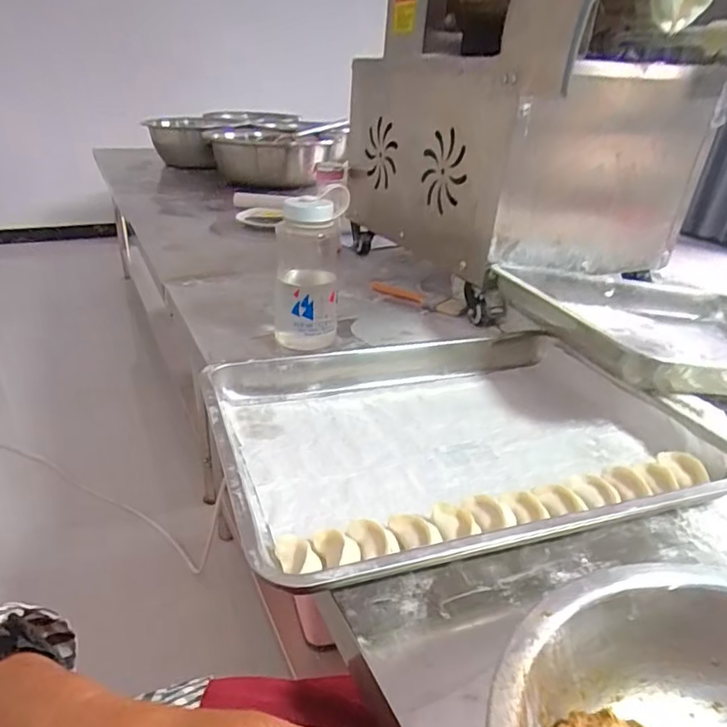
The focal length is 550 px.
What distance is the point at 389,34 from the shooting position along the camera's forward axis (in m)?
1.056

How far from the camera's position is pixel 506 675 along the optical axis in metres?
0.276

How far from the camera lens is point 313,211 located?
741mm

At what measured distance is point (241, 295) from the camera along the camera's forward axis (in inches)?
40.61

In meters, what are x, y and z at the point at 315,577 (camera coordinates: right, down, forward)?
(-0.033, 0.148, 0.367)

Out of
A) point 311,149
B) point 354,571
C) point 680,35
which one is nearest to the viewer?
point 354,571

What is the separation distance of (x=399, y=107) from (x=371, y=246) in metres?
0.371

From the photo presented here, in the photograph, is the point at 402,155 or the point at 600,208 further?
the point at 402,155

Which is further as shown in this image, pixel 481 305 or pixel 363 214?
pixel 363 214

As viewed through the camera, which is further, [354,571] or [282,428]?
[282,428]

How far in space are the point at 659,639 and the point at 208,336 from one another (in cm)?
70.0

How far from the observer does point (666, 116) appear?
2.773ft

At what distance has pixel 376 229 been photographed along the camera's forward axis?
1.242 m

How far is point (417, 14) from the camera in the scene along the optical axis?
100.6 centimetres

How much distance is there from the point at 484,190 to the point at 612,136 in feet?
0.618

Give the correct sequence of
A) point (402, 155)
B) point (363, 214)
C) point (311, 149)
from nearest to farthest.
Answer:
1. point (402, 155)
2. point (363, 214)
3. point (311, 149)

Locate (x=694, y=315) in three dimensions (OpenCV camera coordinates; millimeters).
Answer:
(528, -73, 946)

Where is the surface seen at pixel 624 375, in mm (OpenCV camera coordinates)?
(268, 15, 598)

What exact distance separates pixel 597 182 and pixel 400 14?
1.520ft

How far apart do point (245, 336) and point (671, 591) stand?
2.154ft

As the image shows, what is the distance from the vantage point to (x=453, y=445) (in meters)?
0.602

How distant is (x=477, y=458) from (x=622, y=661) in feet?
0.845

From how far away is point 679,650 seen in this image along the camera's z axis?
0.347 metres
